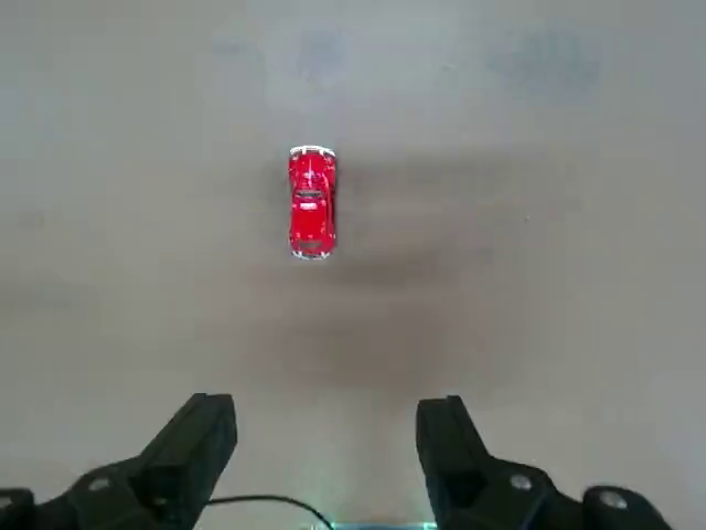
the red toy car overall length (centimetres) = 11.4
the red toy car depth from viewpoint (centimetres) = 40.7
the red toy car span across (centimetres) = 4.2
